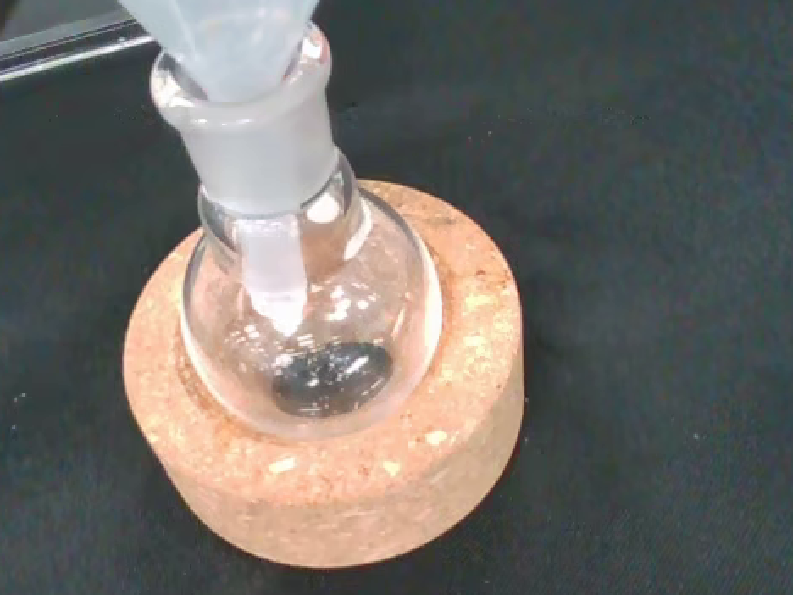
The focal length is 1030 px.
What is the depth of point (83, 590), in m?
0.21
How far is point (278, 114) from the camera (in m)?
0.15
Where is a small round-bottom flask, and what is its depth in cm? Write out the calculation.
Position in the image: (314, 305)
Edge pixels: (191, 256), (396, 217)
Size in the image = sqrt((396 - 191)^2 + (256 - 217)^2) = 209 px
True size: about 3.8 cm
Depth = focal length * true size / size in the image = 1030 * 3.8 / 209 = 18.7 cm
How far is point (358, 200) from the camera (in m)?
0.18
